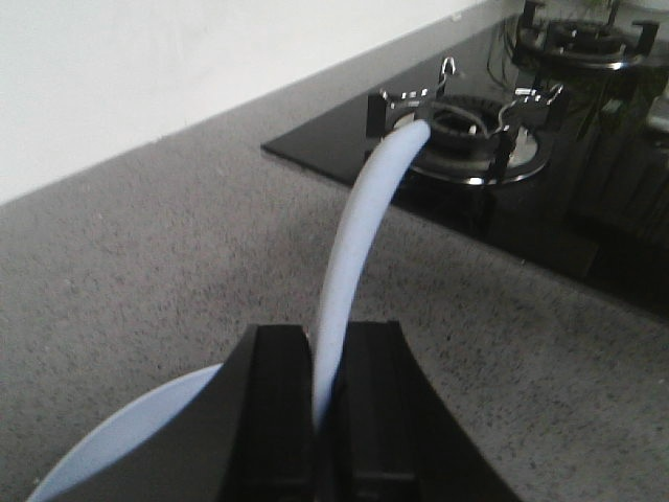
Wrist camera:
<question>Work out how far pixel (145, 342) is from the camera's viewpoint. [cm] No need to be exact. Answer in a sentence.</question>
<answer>The camera is separated from pixel (145, 342) by 34 cm.</answer>
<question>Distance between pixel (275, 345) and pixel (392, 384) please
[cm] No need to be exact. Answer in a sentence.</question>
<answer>The distance from pixel (275, 345) to pixel (392, 384) is 3 cm.</answer>
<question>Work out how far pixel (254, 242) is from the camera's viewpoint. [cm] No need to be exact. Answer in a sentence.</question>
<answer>From the viewpoint of this photo, pixel (254, 242) is 43 cm away.</answer>
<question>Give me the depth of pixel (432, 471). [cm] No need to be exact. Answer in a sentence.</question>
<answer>The distance between the lens and pixel (432, 471) is 7 cm.</answer>
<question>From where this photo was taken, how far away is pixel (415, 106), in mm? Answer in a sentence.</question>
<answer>Measured from the camera, pixel (415, 106) is 550 mm away.</answer>
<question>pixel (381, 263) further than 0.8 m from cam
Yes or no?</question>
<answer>No</answer>
